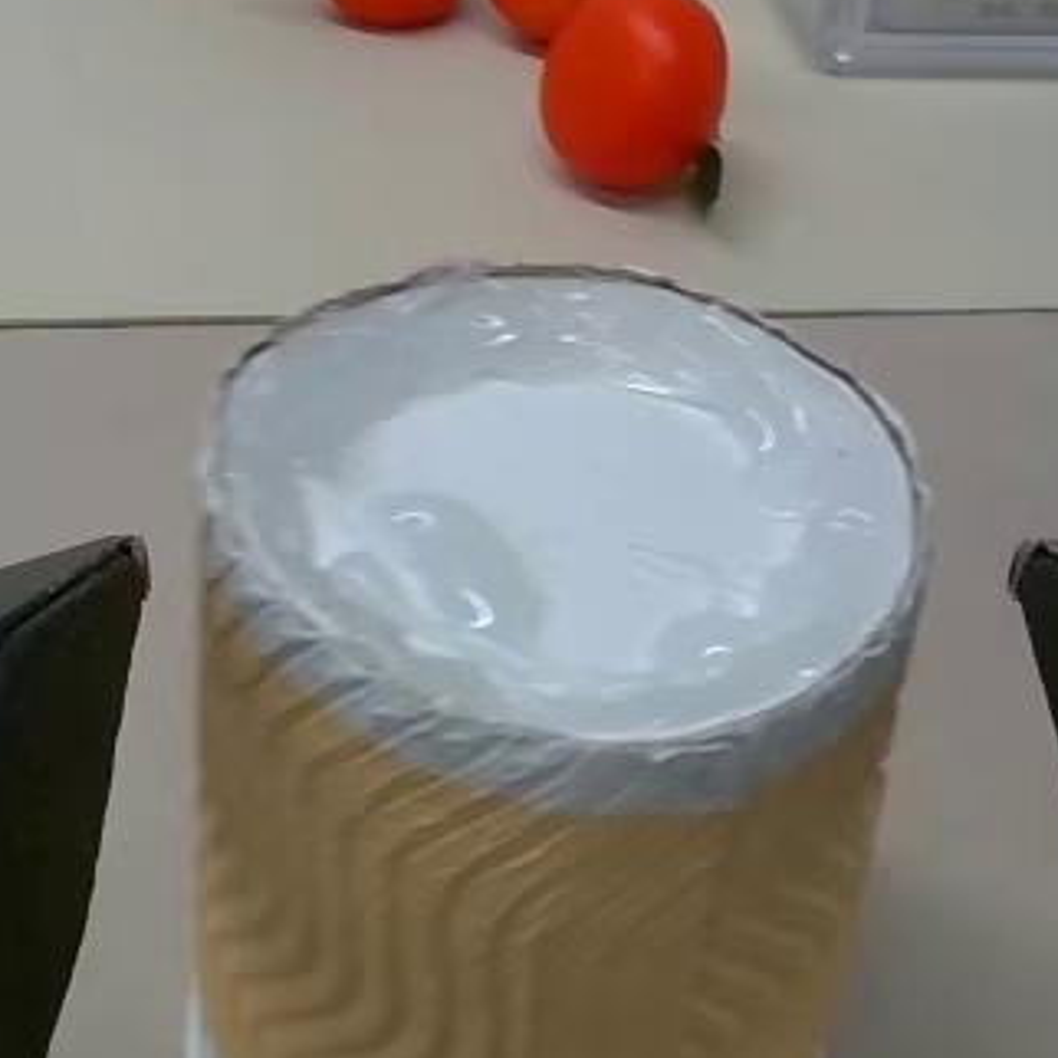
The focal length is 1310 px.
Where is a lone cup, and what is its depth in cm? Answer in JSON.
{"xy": [553, 734], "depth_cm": 7.9}
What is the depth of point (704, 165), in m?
0.291
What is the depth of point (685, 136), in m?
0.282
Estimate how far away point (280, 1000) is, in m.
0.105
